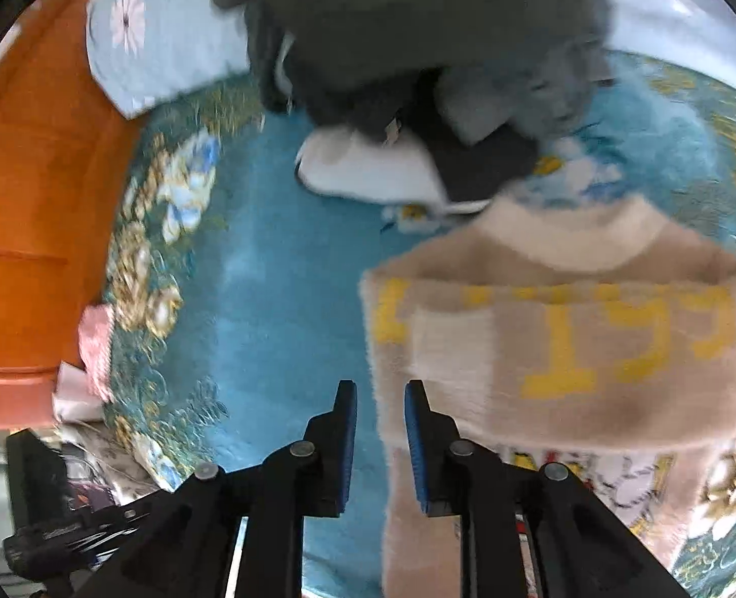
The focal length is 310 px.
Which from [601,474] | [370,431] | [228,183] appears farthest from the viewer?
[228,183]

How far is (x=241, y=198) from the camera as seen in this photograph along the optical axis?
35.6cm

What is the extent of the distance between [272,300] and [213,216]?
6.49 inches

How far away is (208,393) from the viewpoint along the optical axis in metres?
0.350

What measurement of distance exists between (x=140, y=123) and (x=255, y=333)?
0.649 m

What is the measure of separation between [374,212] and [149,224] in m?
0.428

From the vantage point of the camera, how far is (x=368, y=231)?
284 millimetres

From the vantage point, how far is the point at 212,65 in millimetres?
354

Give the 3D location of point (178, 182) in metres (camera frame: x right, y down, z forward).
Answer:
(-0.315, -0.195, 0.417)

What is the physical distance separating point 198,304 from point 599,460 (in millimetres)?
468

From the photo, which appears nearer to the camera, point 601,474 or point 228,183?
point 601,474

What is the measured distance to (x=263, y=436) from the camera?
31.1 centimetres

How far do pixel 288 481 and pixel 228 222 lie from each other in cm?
36.5

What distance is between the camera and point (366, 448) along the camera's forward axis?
0.262 metres

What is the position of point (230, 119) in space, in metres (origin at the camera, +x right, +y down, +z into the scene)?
(-0.211, -0.275, 0.380)

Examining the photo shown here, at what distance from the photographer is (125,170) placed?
0.507 metres

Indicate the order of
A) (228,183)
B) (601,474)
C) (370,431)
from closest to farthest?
(601,474), (370,431), (228,183)

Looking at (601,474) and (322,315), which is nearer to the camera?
(601,474)

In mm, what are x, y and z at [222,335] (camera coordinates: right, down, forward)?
(-178, 43, 349)

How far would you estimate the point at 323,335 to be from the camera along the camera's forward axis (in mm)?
296

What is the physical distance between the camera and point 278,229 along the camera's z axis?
32.8 centimetres

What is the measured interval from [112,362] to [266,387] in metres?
0.427

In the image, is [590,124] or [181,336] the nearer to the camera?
[590,124]
